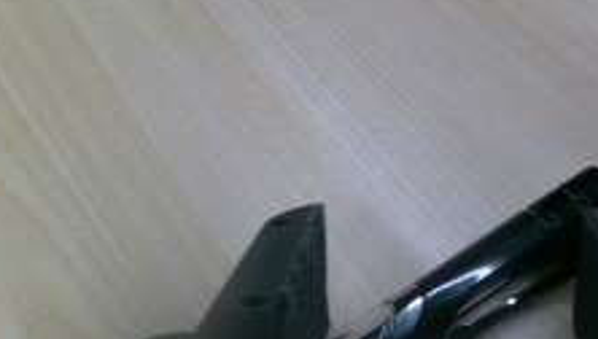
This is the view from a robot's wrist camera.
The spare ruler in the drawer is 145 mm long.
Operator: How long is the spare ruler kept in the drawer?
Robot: 145 mm
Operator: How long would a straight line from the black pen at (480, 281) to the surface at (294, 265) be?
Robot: around 4.1 cm
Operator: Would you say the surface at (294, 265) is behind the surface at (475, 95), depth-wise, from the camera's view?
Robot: nope
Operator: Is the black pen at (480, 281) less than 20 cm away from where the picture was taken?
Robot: yep
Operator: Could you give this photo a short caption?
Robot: A robot gripper hovers close to a black pen on a pale wooden surface.
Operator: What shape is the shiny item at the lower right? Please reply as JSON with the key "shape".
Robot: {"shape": "long thin cylinder"}
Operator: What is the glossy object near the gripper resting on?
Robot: a wood-grain surface
